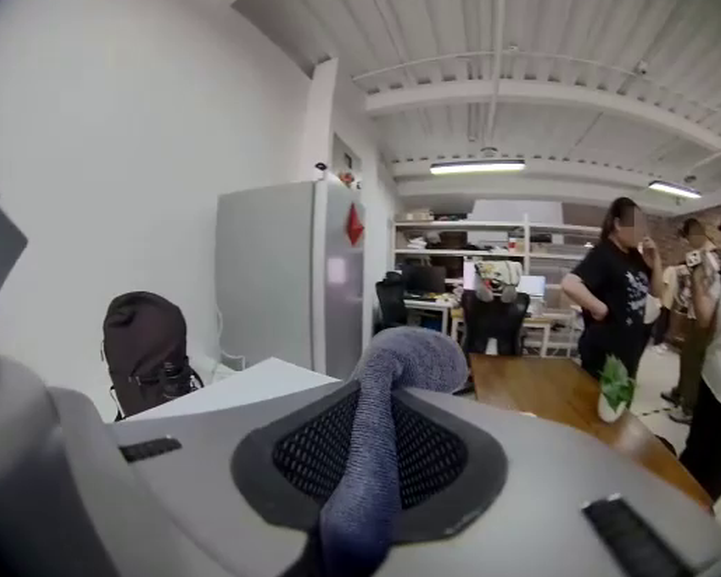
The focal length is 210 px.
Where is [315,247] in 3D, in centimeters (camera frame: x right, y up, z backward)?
(-14.9, 13.5, -68.1)

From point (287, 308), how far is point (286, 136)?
1.19 m

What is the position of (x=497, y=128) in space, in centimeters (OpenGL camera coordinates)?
(162.7, 190.4, -181.3)

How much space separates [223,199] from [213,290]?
42.3cm

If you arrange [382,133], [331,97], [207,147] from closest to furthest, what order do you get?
[207,147], [331,97], [382,133]

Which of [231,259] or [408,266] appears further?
[408,266]

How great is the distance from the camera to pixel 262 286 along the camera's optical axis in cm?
75.6

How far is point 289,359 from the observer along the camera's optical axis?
762 mm

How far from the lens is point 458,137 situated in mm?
2192

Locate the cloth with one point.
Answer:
[377,430]

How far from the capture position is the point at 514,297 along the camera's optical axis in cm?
126.1

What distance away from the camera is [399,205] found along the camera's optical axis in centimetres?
362.1

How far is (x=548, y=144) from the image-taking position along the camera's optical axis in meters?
1.83

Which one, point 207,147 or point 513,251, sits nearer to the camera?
point 207,147

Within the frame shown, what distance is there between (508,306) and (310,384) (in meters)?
1.52

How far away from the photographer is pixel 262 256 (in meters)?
0.74

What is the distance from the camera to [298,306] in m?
0.72

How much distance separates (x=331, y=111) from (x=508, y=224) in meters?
2.62
